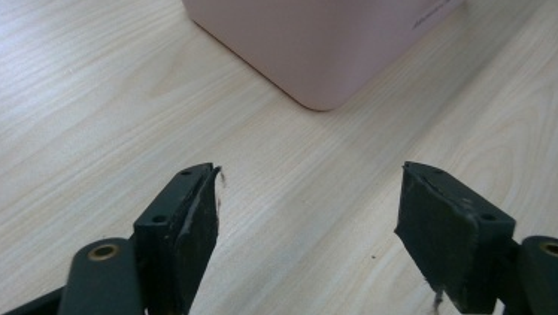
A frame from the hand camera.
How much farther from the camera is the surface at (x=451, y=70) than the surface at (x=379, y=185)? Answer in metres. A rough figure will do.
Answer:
0.05 meters
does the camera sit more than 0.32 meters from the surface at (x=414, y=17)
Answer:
No
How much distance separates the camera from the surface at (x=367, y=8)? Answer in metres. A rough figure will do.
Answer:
0.15 meters
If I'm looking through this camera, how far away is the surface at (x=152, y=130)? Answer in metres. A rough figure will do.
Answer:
0.19 meters
